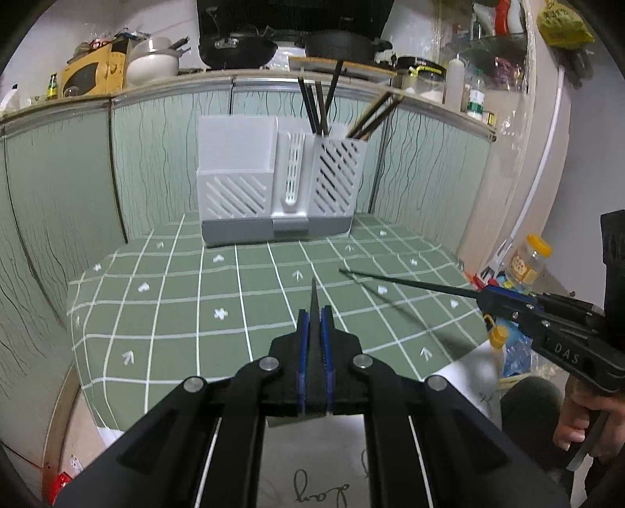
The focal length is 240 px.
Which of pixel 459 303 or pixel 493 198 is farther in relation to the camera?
pixel 493 198

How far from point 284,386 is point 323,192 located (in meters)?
0.30

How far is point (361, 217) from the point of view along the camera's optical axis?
491mm

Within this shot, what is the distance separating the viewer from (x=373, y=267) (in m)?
0.34

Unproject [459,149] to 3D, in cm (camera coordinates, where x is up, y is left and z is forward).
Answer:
(36.9, -49.6, 63.4)

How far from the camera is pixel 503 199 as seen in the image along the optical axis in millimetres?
615

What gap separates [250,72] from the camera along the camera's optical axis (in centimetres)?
50.1

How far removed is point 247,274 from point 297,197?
13.4 centimetres

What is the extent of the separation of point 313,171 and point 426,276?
0.746 feet

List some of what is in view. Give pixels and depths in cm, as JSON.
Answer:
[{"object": "checked green tablecloth", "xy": [188, 313], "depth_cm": 22.2}]

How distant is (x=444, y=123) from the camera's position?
58.7cm

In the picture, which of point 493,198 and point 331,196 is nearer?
point 331,196

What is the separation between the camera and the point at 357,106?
57.2 cm

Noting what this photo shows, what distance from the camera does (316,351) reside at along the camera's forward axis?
0.09 metres

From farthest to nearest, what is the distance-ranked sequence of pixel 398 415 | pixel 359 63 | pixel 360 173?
1. pixel 359 63
2. pixel 360 173
3. pixel 398 415

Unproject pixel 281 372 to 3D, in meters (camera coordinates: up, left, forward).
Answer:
(-0.040, 0.011, 0.077)

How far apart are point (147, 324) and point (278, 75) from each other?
65.6cm

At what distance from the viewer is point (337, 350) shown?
0.283 feet
